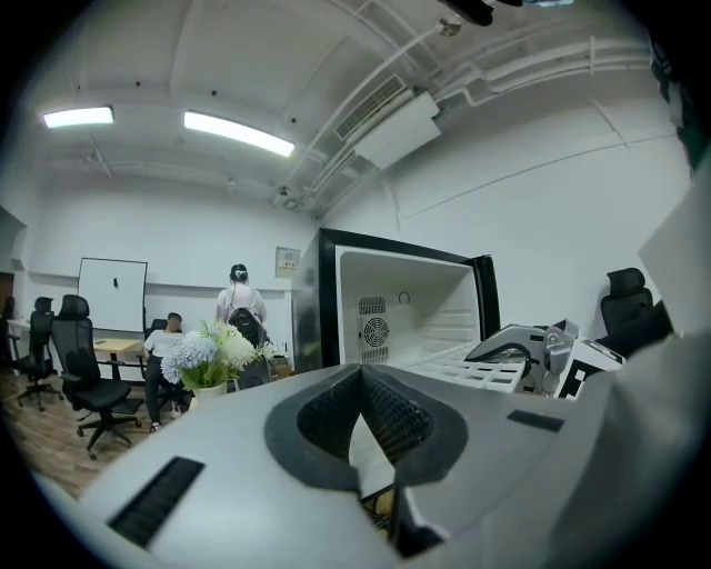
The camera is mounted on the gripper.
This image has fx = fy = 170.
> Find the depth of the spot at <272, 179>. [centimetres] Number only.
234.3
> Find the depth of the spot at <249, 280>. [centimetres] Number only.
237.6
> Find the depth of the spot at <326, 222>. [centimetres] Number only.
322.6
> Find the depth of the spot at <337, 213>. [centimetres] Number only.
296.7
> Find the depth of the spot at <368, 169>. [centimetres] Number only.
228.1
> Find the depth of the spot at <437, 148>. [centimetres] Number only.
157.7
